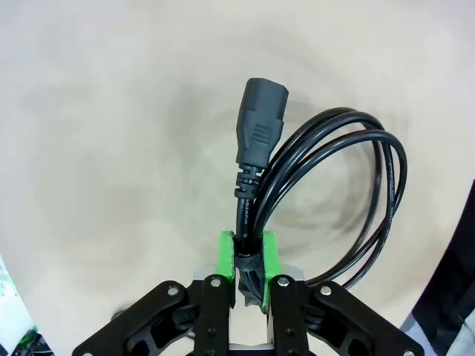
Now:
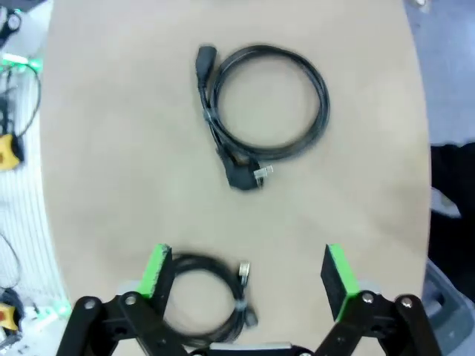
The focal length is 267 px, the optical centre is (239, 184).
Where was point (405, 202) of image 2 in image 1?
[404, 285]
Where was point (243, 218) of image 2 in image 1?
hidden
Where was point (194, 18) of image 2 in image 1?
out of view
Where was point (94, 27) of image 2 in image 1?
out of view
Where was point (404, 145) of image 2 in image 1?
[430, 235]
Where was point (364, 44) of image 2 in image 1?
[443, 107]
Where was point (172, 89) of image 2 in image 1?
[146, 113]
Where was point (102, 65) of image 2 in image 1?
[40, 49]
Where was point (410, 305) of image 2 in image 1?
on the gripper
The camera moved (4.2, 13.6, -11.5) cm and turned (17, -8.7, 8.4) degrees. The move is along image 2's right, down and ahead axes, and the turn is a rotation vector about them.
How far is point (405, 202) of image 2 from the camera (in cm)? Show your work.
Same point in image 1: (404, 285)
Lens distortion: too large to triangulate
Estimated depth ≈ 30.7 cm
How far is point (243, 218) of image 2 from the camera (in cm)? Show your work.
Same point in image 1: hidden, so can't triangulate
Estimated depth ≈ 33.3 cm
